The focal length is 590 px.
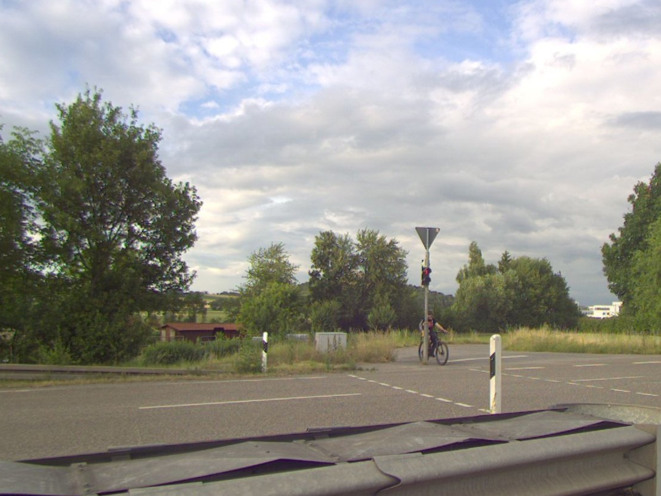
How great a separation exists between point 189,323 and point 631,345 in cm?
4533

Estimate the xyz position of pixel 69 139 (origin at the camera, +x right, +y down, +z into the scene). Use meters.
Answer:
(-6.67, -2.66, 16.13)

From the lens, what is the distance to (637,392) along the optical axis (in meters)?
10.3

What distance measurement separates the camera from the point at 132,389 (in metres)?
11.1

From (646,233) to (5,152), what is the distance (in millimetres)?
31413

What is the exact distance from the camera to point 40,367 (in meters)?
13.0

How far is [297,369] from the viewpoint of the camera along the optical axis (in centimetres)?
1519

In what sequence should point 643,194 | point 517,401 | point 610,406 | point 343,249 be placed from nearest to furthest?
point 610,406, point 517,401, point 643,194, point 343,249

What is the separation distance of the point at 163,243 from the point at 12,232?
3.73 m

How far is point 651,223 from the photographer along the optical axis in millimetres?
31347

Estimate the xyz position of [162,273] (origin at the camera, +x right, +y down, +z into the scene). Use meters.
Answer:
(-4.86, 0.76, 17.75)

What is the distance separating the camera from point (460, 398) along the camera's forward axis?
32.1 ft

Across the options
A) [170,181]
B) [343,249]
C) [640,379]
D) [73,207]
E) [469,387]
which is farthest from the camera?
[343,249]

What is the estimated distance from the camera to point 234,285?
232 feet

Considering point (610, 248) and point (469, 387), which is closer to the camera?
point (469, 387)

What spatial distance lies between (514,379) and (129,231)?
431 inches

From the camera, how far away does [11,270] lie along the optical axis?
54.1 ft

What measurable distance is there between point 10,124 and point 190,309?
179 ft

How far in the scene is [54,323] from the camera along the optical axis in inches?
640

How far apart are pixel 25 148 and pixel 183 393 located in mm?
8641

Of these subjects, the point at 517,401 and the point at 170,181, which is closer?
the point at 517,401

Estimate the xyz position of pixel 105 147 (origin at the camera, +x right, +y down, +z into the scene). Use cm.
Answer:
(-597, -254, 1668)

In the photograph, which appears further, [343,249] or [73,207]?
[343,249]
